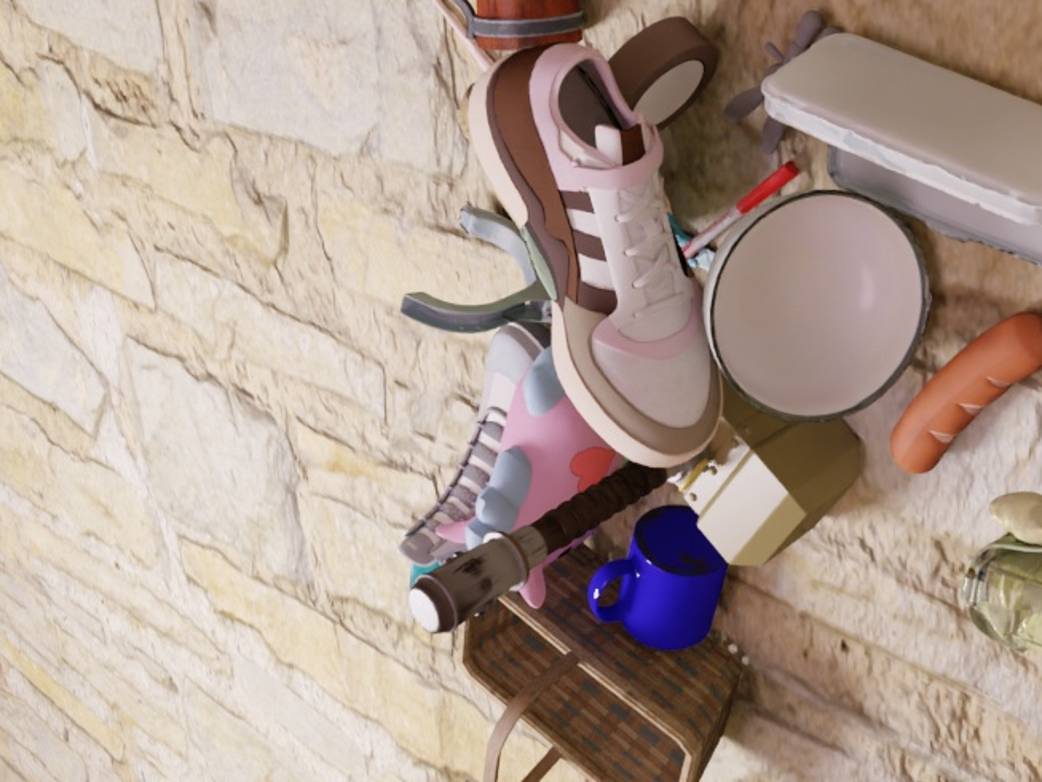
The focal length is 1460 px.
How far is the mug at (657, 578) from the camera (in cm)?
117.2
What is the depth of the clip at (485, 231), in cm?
121.0
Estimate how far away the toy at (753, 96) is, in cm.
98.8
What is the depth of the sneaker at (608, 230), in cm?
94.3
